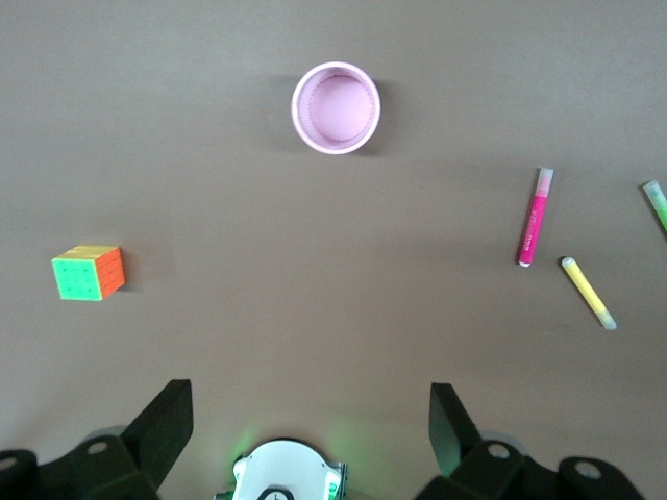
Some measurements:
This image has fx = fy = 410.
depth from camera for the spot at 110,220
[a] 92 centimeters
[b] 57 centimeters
b
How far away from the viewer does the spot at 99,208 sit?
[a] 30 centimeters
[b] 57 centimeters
b
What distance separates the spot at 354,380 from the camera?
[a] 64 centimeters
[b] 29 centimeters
a
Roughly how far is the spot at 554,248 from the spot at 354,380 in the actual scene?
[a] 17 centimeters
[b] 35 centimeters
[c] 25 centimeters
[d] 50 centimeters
b
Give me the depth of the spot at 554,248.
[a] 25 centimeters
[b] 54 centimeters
b
